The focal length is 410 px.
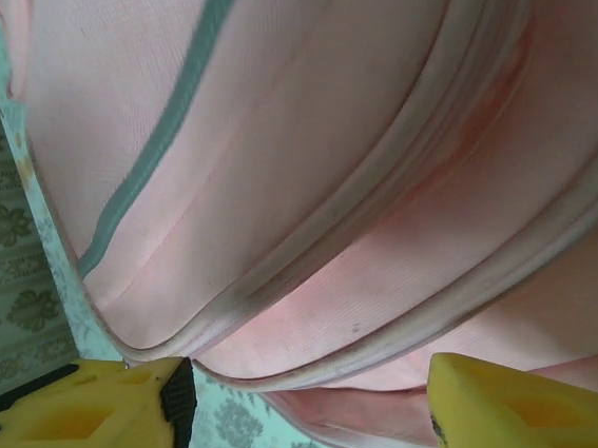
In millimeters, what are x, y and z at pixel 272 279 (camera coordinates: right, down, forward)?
(-7, 16, 117)

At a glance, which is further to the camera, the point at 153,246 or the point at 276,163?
the point at 153,246

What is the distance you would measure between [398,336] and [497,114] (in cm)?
6.4

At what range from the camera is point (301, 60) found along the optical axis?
0.323 ft

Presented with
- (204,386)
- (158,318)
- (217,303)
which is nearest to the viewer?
(217,303)

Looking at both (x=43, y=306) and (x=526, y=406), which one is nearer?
(x=526, y=406)

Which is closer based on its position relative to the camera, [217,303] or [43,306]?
[217,303]

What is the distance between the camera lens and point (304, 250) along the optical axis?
10.9 cm

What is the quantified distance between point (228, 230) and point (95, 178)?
0.075 m

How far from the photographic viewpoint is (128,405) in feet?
0.229

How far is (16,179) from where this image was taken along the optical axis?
0.670m

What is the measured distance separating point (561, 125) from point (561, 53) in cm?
1.5

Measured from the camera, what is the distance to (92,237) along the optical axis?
17.4cm

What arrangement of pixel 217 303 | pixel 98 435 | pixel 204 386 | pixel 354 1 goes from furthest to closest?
1. pixel 204 386
2. pixel 217 303
3. pixel 354 1
4. pixel 98 435

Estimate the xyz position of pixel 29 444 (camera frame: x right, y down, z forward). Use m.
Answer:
(-0.039, 0.032, 0.060)

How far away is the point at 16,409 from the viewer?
7.0 centimetres

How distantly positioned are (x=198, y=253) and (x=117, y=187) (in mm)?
47

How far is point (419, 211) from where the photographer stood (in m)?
0.107

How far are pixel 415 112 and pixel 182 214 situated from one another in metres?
0.082

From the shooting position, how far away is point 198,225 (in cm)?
13.3

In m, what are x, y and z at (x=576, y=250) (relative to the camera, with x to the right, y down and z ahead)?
(0.066, 0.006, 0.096)

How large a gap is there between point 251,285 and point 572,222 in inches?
3.30

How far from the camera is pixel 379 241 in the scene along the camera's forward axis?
0.376 ft
